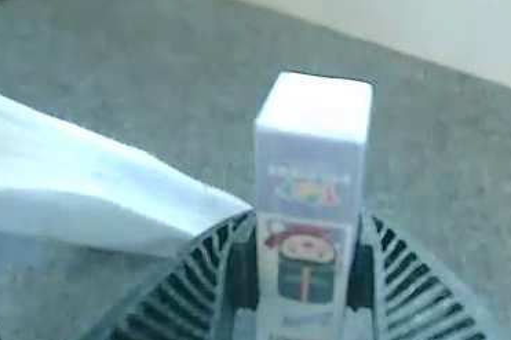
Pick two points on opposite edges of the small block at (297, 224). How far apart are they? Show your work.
Physical size ≈ 1.9 cm
Edges: (256, 220), (359, 230)
Size in pixels = sqrt((359 - 256)^2 + (230 - 220)^2) = 103 px
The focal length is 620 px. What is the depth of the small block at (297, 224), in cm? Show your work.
Depth = focal length * physical size / size in pixels = 620 * 1.9 / 103 = 11.4 cm
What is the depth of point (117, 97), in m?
0.470
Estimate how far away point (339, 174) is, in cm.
10.4
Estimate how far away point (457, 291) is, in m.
0.101
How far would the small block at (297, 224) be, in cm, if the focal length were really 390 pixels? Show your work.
Depth = focal length * physical size / size in pixels = 390 * 1.9 / 103 = 7.2 cm
